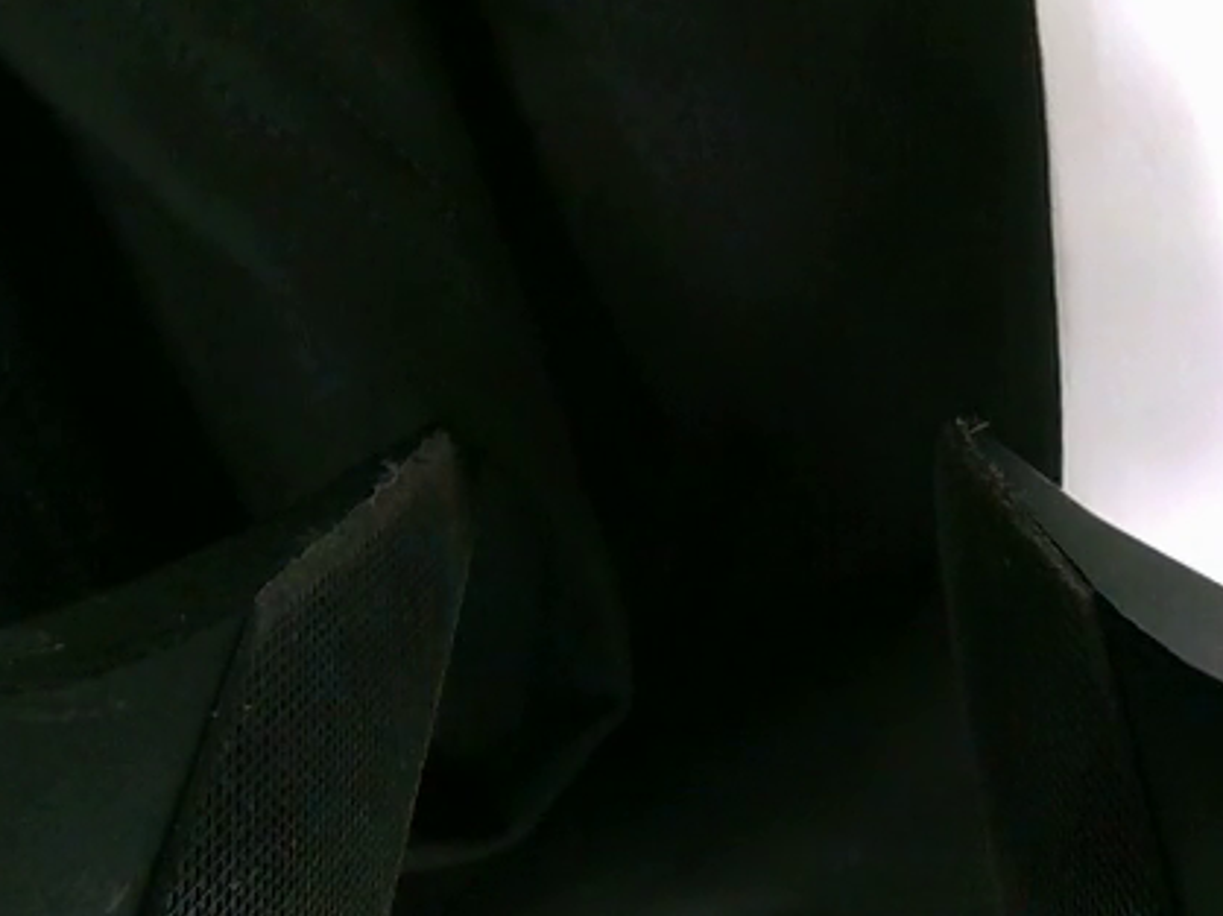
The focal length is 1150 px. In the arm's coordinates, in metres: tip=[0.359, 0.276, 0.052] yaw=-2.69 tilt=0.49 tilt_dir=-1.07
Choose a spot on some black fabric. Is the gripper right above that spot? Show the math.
Black fabric: pixel (665, 39)
Where the gripper would land: (712, 377)
Offset right in the picture ~ -0.006 m
Offset up in the picture ~ 0.048 m
Picture right, in the arm's axes = (cos(yaw), sin(yaw)) = (cos(-2.69), sin(-2.69)) = (-0.900, -0.436)
Picture up, in the arm's axes = (-sin(yaw), cos(yaw)) = (0.436, -0.900)
Move = offset right * picture right + offset up * picture up = -0.006 * (-0.900, -0.436) + 0.048 * (0.436, -0.900) = (0.026, -0.041) m
New position = tip + move = (0.359, 0.276) + (0.026, -0.041) = (0.385, 0.235) m
Length of the move = sqrt(0.026**2 + (-0.041)**2) = 0.049 m
Lined up (within 0.02 m)? 0.049 >= 0.02, so no
